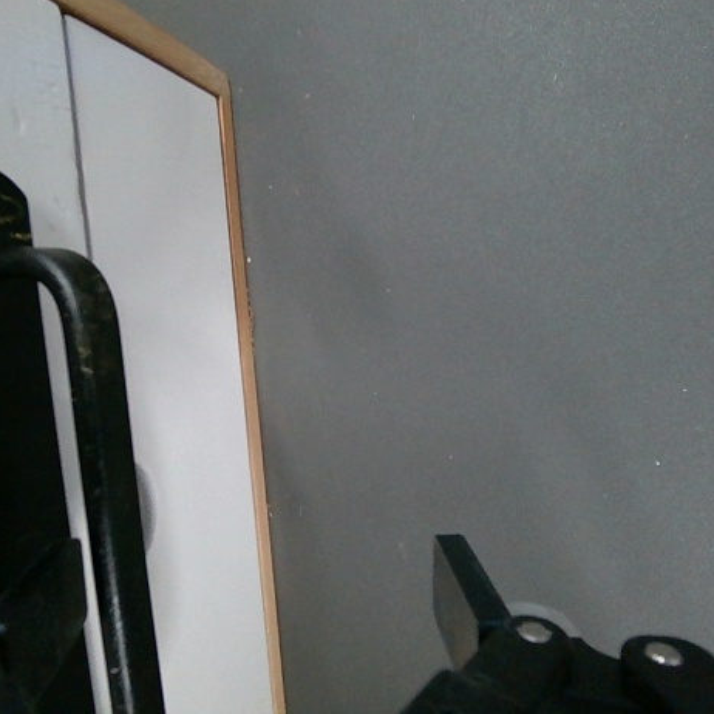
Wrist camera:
[request] In this image, how far are the gripper's fingertips from the white drawer at column 147, row 328?
[reply] 9.5 cm
